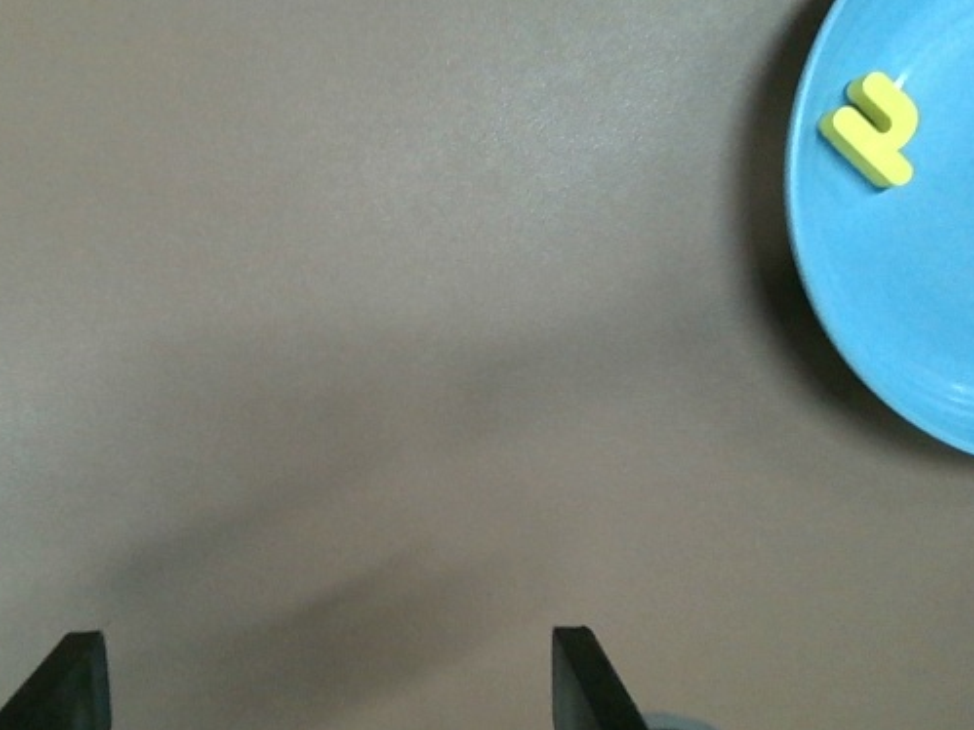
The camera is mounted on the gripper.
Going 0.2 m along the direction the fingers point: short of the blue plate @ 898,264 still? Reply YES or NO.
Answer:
NO.
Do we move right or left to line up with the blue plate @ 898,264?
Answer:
Right.
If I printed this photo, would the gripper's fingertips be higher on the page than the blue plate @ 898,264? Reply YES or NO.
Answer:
NO.
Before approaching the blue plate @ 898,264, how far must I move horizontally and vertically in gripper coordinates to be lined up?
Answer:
Right by 0.188 m; up by 0.083 m.
